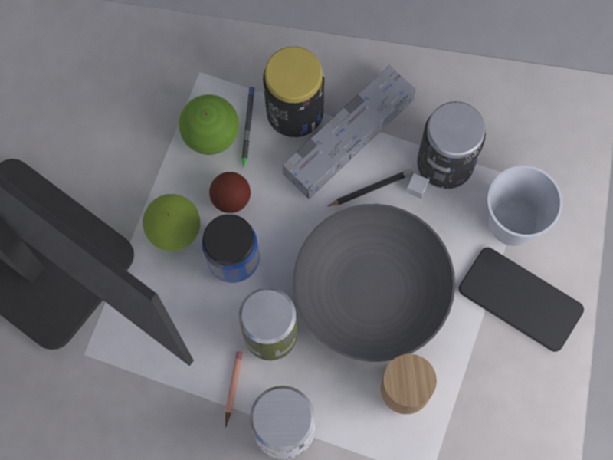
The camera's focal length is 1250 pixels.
Tell me how far into the scene the can at (283, 422) sits, measured from the camera.

Around 1.41 meters.

How far is the pen at (233, 386) from me, looking through this camera?

That's 1.52 meters.

i need the depth for the cube at (417, 185)

About 1.57 meters from the camera.

Please identify which of pixel (324, 117) and pixel (600, 295) is nearest the camera.

It's pixel (324, 117).

What's the camera's distance to the bowl at (374, 282)?

Approximately 1.56 meters.

Pixel (250, 324) closer than 3 meters to the lens? Answer yes or no.

Yes

